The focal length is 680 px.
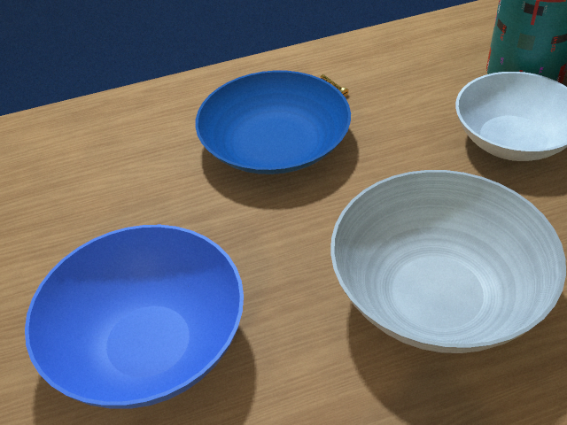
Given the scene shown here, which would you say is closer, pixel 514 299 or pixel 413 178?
pixel 514 299

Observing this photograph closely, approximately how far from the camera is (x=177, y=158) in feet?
2.418

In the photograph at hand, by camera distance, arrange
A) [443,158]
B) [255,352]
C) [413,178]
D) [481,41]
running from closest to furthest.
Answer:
1. [255,352]
2. [413,178]
3. [443,158]
4. [481,41]

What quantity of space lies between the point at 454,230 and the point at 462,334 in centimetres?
10.5

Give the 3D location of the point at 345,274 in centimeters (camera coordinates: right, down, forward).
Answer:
(5.2, 5.2, 56.5)

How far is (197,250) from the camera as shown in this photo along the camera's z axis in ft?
1.943

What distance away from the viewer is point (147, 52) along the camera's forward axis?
2.256 metres

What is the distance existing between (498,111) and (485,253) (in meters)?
0.210

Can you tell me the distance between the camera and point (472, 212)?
616 millimetres

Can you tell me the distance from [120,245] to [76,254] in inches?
1.49

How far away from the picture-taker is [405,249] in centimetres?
62.3

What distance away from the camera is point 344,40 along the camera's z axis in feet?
2.865

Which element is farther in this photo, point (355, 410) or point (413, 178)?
point (413, 178)

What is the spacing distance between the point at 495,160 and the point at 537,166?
41mm

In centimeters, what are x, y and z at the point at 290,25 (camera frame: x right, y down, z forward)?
(2.3, -63.6, 232.2)

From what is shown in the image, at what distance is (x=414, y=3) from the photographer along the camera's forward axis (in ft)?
7.789

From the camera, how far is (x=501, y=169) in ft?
2.287
